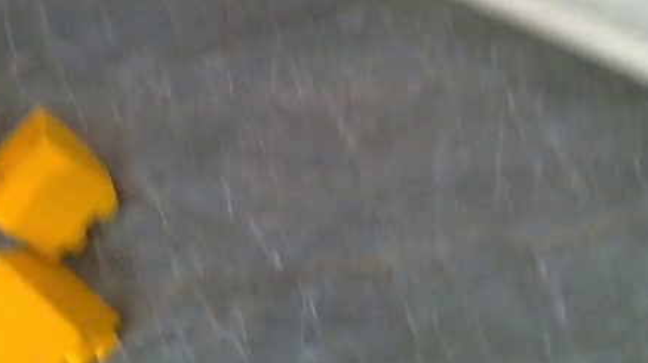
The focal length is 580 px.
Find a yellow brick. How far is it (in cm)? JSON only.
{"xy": [45, 185], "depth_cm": 18.0}
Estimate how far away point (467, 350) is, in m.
0.18
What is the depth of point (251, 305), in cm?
19.3
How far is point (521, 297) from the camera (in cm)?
17.9
